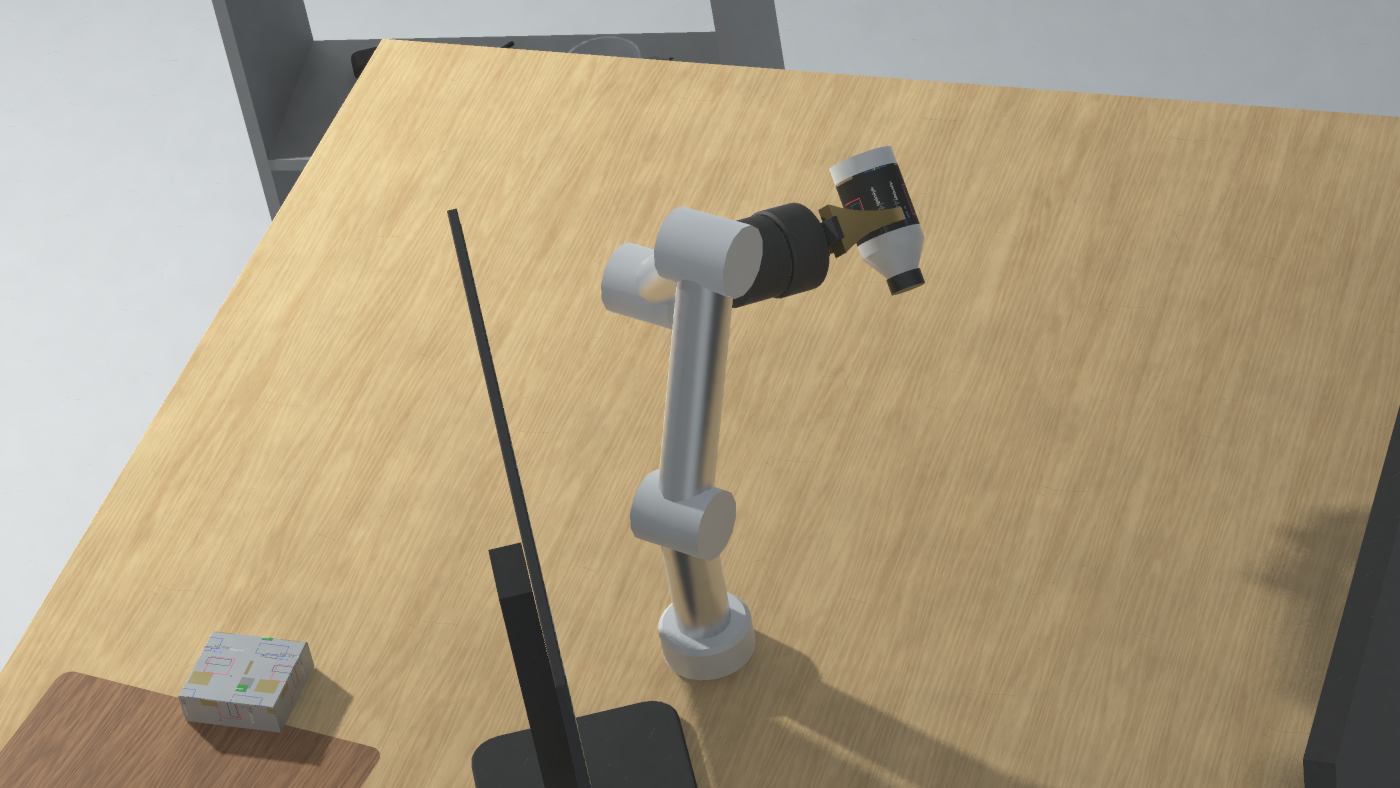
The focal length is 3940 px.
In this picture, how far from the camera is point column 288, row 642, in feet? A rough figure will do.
11 feet
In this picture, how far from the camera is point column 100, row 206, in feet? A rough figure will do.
17 feet
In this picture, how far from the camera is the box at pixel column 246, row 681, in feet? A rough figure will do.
11 feet
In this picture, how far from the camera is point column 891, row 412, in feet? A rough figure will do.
11 feet
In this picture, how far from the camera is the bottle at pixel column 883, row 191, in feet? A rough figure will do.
11 feet
